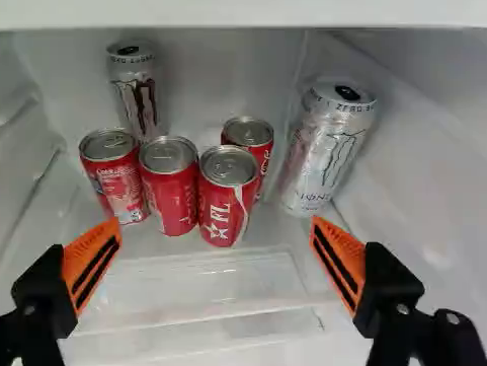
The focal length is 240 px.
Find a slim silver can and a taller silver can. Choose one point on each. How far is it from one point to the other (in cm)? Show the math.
Slim silver can: pixel (135, 92), depth ≈ 27.7 cm
Taller silver can: pixel (326, 147), depth ≈ 22.6 cm
Offset in the image plane ≈ 20.7 cm
Depth offset = 27.7 - 22.6 = 5.1 cm
Distance = √(offset in the image plane² + depth offset²) = √(20.7² + 5.1²) = 21.3 cm
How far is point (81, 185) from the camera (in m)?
0.427
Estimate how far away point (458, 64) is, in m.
0.159
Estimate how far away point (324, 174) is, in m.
0.245
